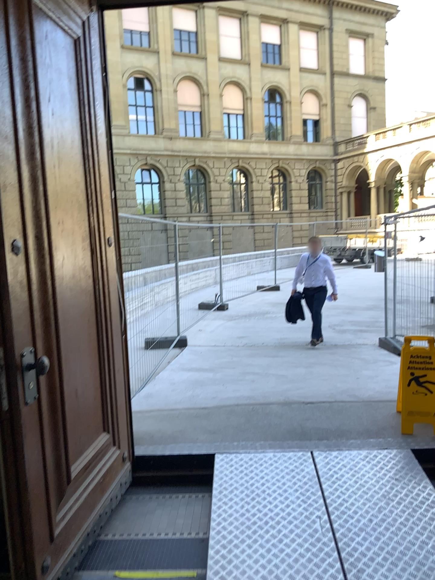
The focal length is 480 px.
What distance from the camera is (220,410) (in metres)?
3.86

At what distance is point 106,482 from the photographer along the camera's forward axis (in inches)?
102

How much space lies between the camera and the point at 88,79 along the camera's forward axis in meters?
2.47

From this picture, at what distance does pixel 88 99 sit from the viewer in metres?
2.46

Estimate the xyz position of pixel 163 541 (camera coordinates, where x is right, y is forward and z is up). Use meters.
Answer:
(-0.27, 2.44, -1.31)

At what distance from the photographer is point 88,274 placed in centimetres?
247

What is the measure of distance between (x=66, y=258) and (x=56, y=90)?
0.75m

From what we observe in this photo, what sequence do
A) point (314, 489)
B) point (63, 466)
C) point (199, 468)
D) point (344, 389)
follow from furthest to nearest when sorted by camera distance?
point (344, 389)
point (199, 468)
point (314, 489)
point (63, 466)

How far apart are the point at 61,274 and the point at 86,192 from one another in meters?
0.52

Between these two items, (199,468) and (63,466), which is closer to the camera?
(63,466)

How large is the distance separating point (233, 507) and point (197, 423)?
109 centimetres

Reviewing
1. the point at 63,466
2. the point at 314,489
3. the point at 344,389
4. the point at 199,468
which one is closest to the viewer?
the point at 63,466

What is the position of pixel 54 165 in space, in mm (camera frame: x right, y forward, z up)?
(-713, 2121, 520)

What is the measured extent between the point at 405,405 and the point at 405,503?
766 millimetres

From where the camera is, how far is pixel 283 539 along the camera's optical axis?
7.49ft

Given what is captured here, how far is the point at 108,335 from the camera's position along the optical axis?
2.75 metres

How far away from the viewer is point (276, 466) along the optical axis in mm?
2865

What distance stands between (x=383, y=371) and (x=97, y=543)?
3224 millimetres

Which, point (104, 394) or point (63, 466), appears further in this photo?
point (104, 394)

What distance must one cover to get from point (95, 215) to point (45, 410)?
3.55ft

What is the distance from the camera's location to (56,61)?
2.18 m

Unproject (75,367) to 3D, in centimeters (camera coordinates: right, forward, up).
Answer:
(-67, 226, -39)
